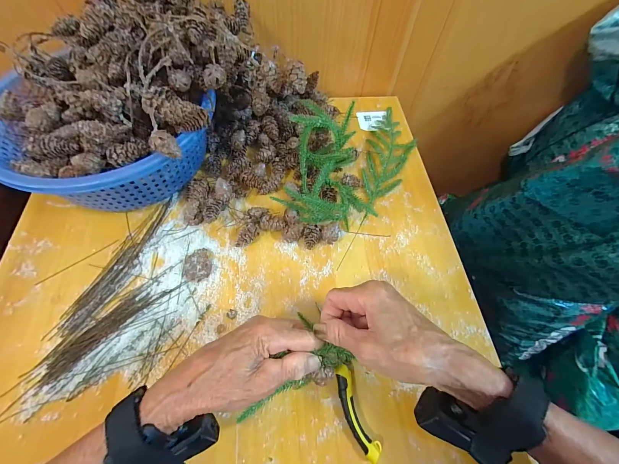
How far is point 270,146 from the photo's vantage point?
0.437 metres

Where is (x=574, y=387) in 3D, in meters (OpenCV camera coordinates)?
(0.500, 0.293, 0.539)

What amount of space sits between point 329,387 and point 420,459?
0.109 m

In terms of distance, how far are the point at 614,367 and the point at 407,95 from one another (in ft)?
2.147

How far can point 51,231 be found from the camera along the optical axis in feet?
1.265

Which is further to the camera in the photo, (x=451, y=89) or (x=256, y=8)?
(x=451, y=89)

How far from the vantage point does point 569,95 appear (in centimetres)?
61.0

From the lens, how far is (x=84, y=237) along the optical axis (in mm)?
385

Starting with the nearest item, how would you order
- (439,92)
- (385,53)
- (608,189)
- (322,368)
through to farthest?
1. (322,368)
2. (608,189)
3. (385,53)
4. (439,92)

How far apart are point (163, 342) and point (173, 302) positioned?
0.147 feet

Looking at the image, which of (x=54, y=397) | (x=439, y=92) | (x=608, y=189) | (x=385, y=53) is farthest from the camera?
(x=439, y=92)

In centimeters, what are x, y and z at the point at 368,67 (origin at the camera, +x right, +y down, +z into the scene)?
(10.7, -29.7, 51.6)

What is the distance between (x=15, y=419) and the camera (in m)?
0.282

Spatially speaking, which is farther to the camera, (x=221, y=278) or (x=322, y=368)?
(x=221, y=278)

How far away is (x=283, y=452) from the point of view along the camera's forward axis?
0.917 ft

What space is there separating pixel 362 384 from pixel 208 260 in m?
0.234

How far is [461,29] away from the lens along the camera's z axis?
47.6 centimetres

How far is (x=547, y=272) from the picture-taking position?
459mm

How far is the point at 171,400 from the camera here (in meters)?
0.204

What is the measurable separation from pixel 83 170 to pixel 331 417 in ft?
1.246

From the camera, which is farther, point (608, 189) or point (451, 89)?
point (451, 89)

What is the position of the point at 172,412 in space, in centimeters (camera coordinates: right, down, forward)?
(-9.8, 12.9, 20.3)

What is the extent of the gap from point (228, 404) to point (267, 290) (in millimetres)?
157
